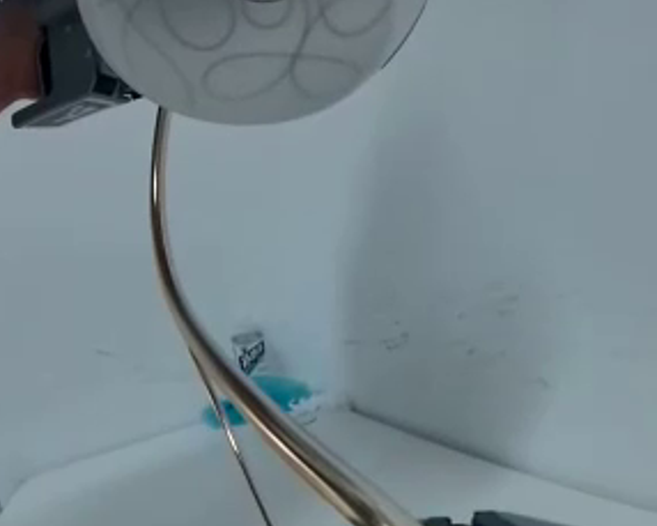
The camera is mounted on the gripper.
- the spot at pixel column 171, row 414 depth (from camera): 25 in
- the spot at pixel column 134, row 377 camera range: 25 in
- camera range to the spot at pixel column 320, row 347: 25 in
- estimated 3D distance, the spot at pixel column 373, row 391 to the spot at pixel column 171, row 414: 16 in
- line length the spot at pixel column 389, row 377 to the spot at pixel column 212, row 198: 21 in
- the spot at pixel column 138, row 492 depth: 15 in
